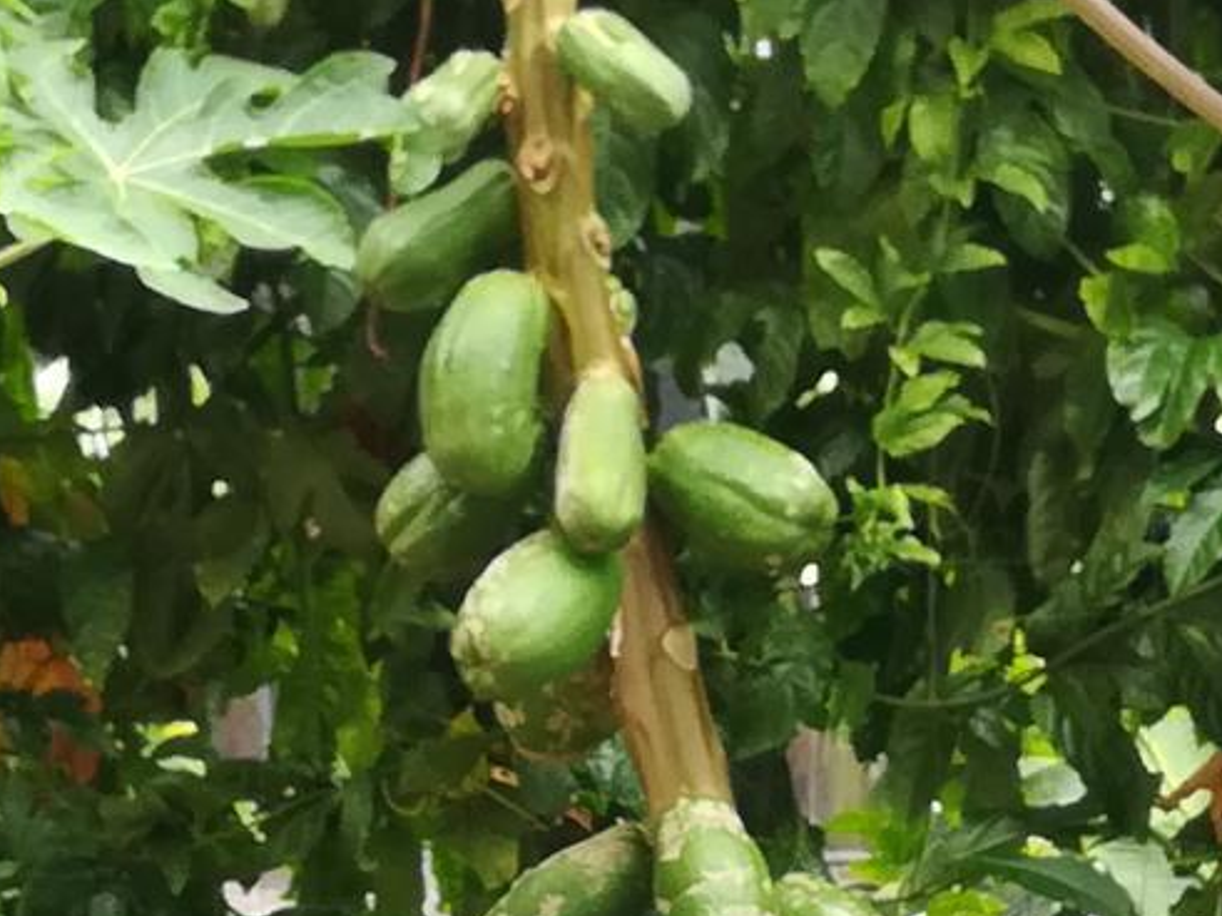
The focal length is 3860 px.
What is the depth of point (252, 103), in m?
2.927
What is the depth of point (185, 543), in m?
3.362
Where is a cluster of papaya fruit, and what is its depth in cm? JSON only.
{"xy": [506, 421], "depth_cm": 252.2}
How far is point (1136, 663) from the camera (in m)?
3.107
